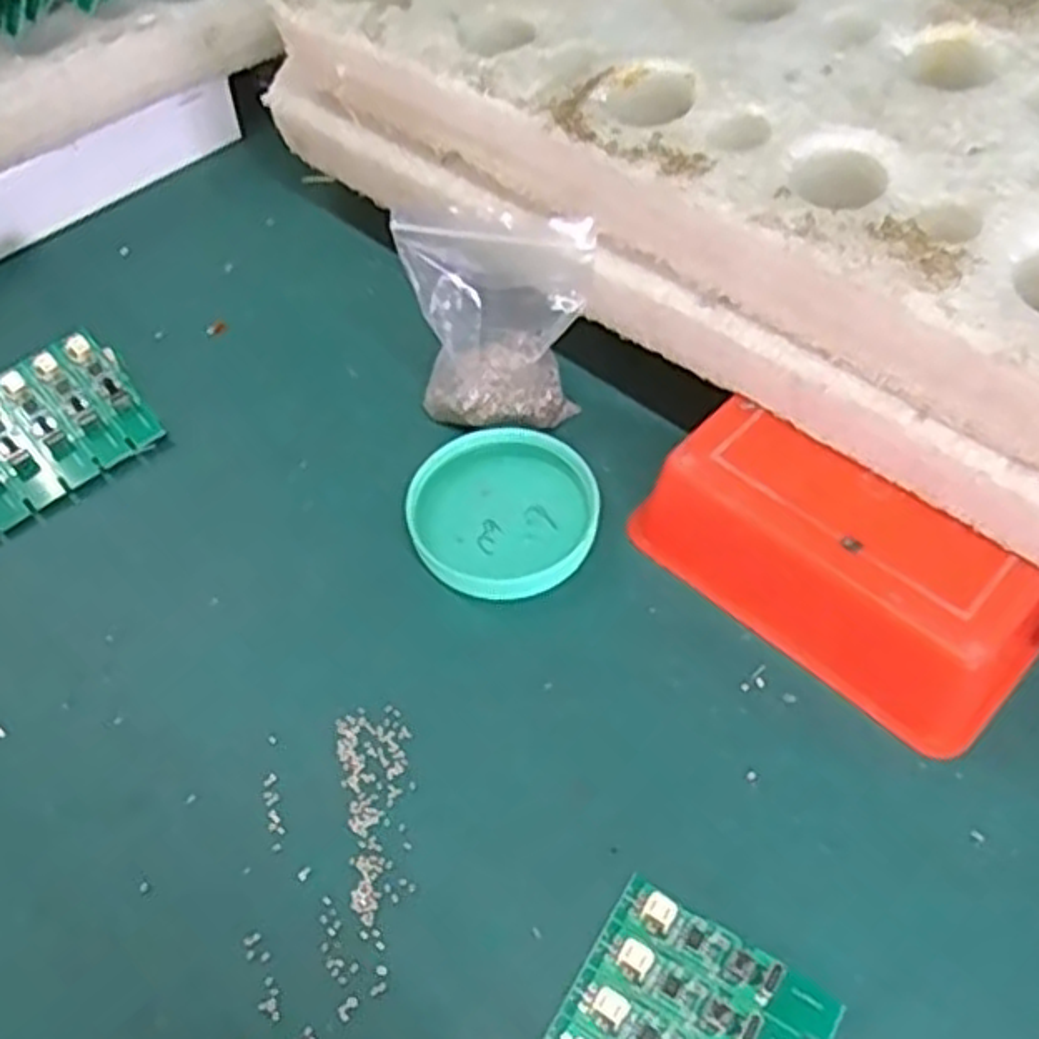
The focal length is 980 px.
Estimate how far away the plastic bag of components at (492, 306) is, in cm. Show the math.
Opposite edges: (484, 215), (484, 427)
Actual size ≈ 7.6 cm
Apparent size = 427 − 215 = 212 px
Depth = focal length × actual size / apparent size = 980 × 7.6 / 212 = 35.1 cm
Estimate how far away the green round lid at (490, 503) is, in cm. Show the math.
Opposite edges: (403, 512), (601, 512)
Actual size ≈ 7.1 cm
Apparent size = 601 − 403 = 198 px
Depth = focal length × actual size / apparent size = 980 × 7.1 / 198 = 35.1 cm
